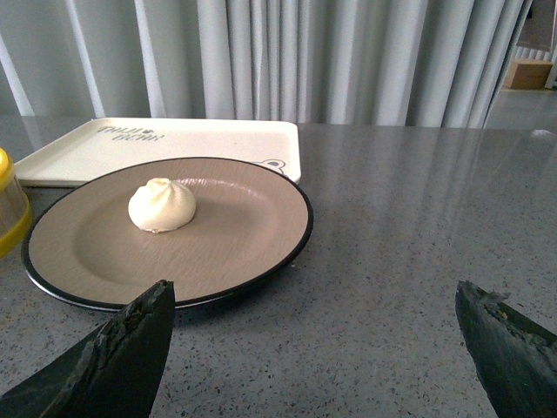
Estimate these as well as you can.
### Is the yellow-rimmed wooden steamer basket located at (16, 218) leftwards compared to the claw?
yes

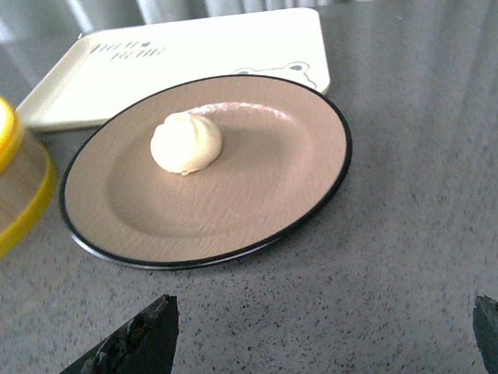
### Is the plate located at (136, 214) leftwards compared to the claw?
yes

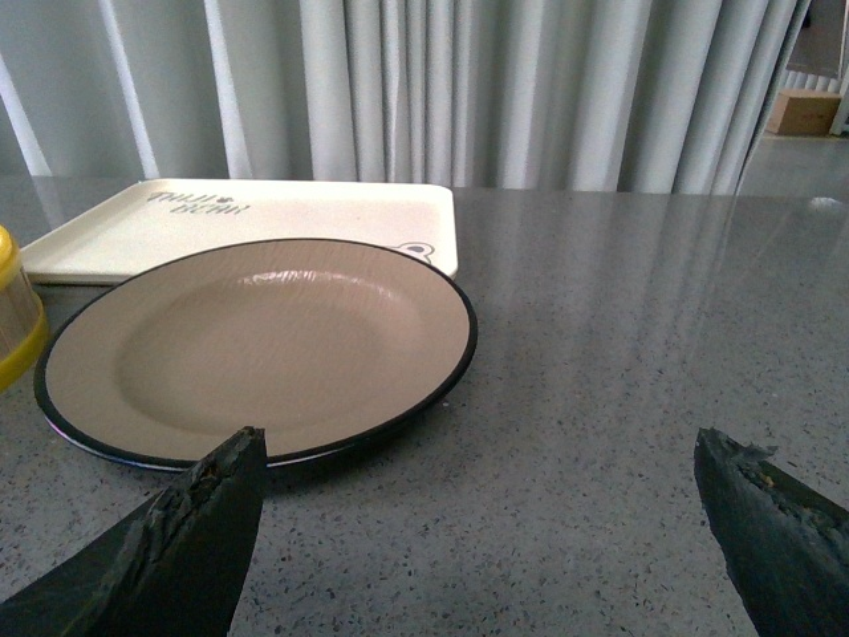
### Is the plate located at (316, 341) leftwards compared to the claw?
yes

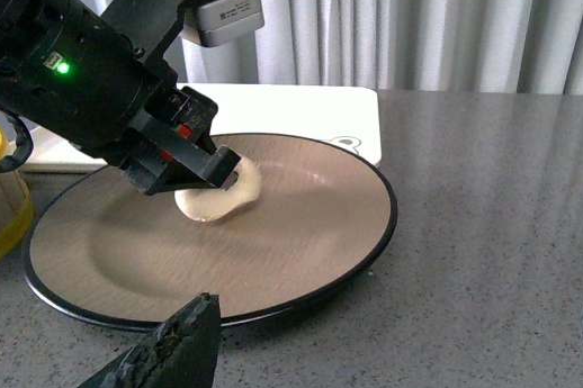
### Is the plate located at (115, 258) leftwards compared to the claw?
yes

